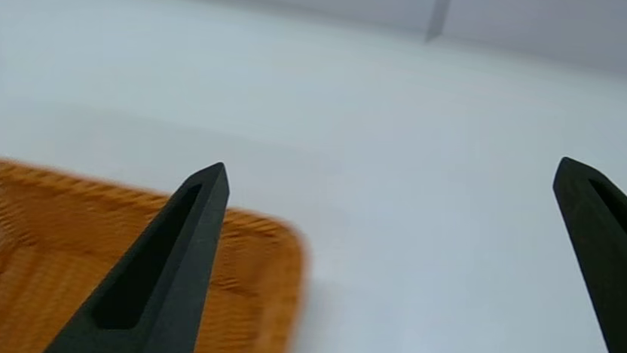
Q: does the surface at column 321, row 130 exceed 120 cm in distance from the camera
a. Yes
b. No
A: b. No
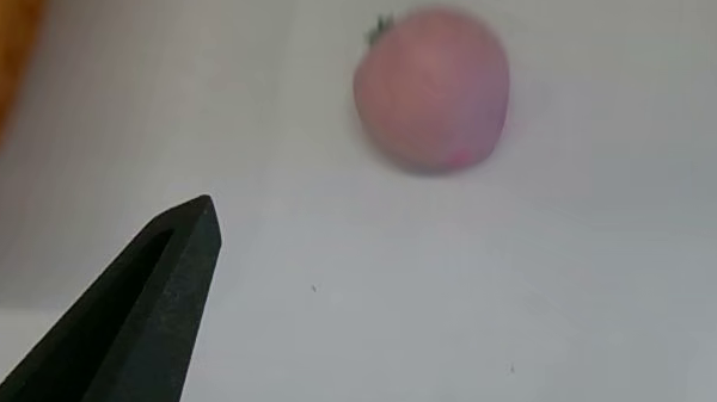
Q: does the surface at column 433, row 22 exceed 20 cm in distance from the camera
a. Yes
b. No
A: a. Yes
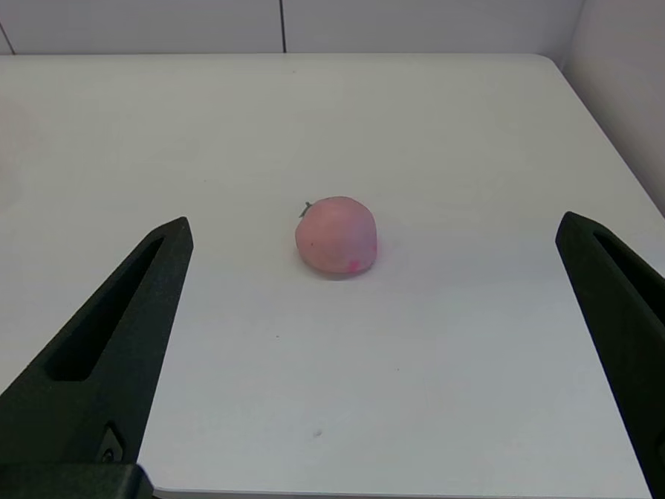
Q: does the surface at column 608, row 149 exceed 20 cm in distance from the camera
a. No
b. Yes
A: b. Yes
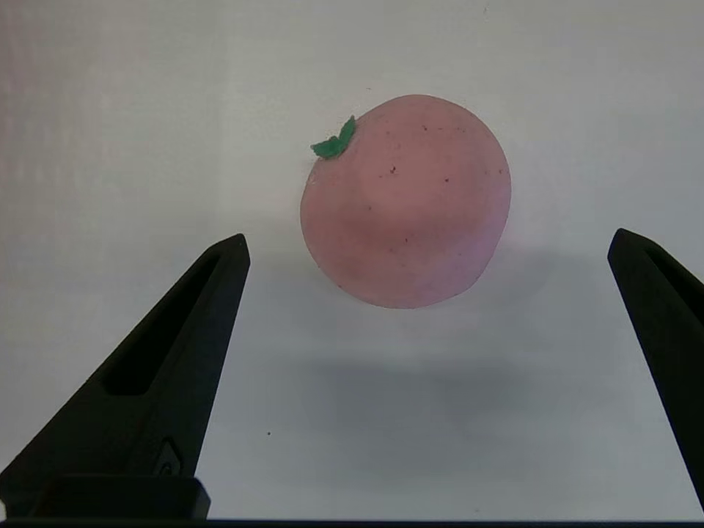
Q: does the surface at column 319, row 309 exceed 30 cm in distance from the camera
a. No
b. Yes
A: a. No
